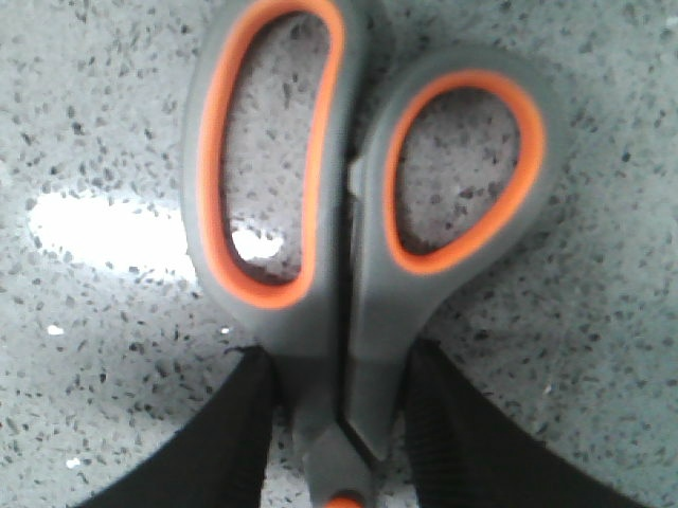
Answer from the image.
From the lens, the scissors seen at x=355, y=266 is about 4.3 inches away.
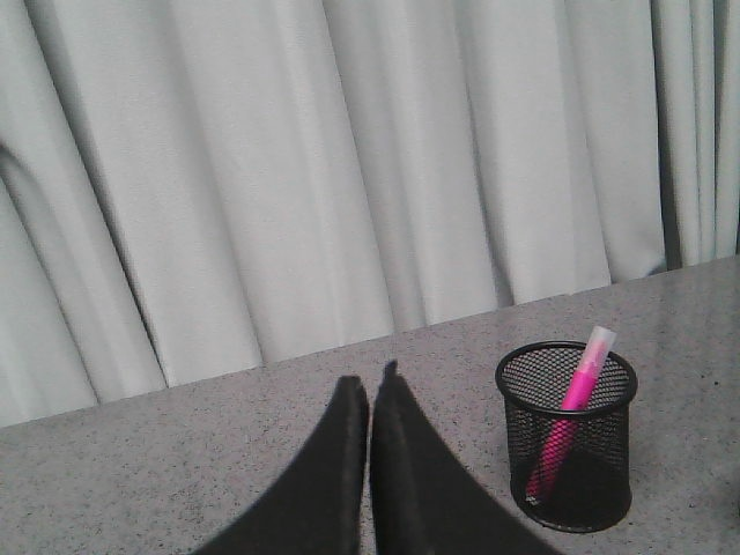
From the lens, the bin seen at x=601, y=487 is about 14.7 inches away.
